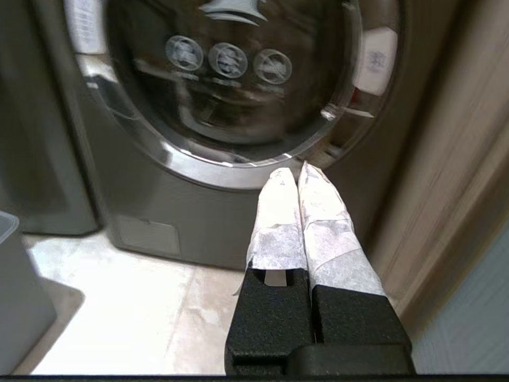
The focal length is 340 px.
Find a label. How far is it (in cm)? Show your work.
Position in the image: (378, 49)
Edge pixels: (359, 56), (393, 63)
Size in pixels = √((393 − 359)² + (63 − 56)²) = 35 px
Actual size ≈ 5.8 cm
Depth = focal length × actual size ÷ size in pixels = 340 × 5.8 ÷ 35 = 56.3 cm
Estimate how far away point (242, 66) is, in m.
0.585
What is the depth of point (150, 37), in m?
0.572
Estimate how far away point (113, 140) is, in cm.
70.5
